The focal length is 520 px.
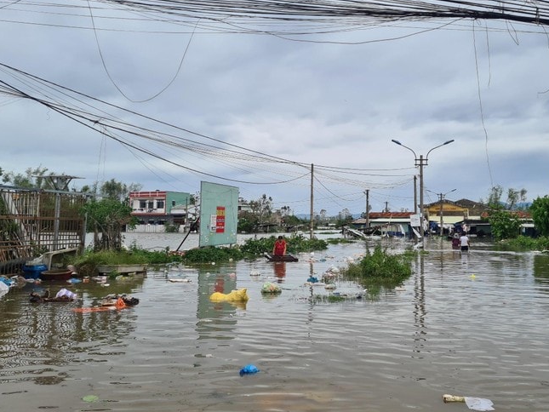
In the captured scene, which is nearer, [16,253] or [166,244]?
[16,253]

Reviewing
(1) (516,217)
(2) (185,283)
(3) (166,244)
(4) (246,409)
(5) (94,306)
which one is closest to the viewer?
(4) (246,409)

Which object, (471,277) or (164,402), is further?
(471,277)

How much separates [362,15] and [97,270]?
513 inches

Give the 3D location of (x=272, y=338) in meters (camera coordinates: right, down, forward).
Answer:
(-0.02, 2.23, 8.78)

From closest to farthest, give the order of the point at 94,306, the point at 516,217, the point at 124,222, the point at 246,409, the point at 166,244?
the point at 246,409 < the point at 94,306 < the point at 124,222 < the point at 166,244 < the point at 516,217

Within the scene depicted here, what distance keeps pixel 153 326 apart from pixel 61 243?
37.6 feet

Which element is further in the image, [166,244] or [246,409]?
[166,244]

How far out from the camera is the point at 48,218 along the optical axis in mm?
18852

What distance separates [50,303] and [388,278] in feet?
33.2

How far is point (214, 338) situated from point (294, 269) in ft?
44.7

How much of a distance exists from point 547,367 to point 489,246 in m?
41.8

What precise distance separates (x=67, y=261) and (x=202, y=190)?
8.50m

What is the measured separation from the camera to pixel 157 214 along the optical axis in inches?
3150

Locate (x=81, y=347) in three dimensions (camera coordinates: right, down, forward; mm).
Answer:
(-2956, 2176, 8192)

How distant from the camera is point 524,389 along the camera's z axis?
6092mm

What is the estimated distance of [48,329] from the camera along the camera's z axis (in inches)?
376

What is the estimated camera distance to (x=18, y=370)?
7.03 meters

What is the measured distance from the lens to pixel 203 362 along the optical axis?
24.1ft

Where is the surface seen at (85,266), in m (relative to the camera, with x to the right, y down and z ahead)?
(-6.38, 2.06, 18.07)

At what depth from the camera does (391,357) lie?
750cm

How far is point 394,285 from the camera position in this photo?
15.9 m

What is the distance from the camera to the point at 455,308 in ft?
38.7
